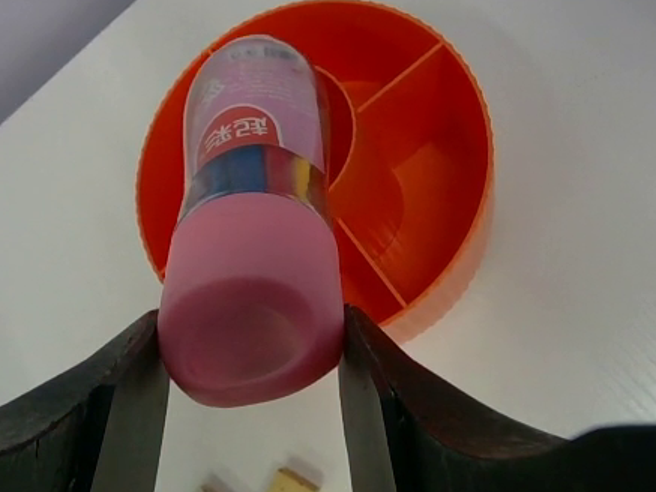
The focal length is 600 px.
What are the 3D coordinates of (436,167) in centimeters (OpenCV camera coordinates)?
(5.3, -3.9, 29.7)

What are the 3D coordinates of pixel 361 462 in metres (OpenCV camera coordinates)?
(0.006, 0.040, 0.111)

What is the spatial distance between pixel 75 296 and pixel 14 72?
0.604ft

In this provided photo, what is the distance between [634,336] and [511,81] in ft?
0.455

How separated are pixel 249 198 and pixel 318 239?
0.018 meters

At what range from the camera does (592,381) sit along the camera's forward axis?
0.273m

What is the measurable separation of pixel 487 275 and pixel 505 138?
71 mm

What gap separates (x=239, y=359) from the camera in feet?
0.394

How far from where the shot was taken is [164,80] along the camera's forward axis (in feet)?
1.257

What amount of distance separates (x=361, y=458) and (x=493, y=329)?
0.635 ft

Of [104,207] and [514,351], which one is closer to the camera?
[514,351]

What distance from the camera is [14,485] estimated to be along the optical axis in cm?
5.7

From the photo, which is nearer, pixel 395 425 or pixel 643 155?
pixel 395 425

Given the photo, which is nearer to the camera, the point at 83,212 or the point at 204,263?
the point at 204,263

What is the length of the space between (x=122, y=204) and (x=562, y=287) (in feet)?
0.848

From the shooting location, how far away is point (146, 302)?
1.143ft

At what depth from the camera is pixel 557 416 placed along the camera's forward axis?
0.898 feet

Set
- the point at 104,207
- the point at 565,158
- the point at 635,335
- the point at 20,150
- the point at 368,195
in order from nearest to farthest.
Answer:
the point at 368,195
the point at 635,335
the point at 565,158
the point at 104,207
the point at 20,150

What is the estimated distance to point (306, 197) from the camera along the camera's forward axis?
0.465ft

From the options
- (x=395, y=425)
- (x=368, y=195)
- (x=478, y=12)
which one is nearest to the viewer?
(x=395, y=425)

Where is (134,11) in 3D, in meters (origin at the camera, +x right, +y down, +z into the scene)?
(-0.136, -0.165, 0.405)

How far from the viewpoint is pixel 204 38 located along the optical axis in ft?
1.248

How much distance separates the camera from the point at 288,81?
0.175 metres
